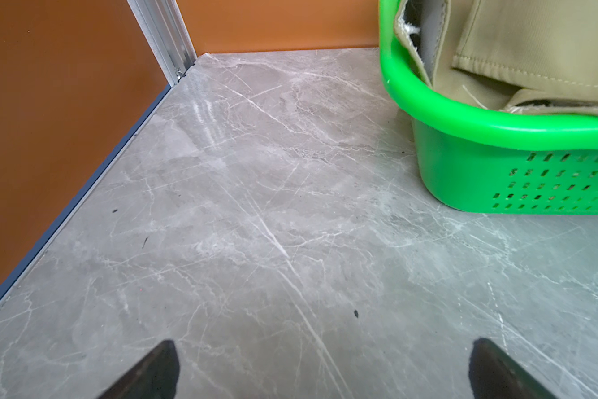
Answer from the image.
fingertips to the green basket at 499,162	0.125m
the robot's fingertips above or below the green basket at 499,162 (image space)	below
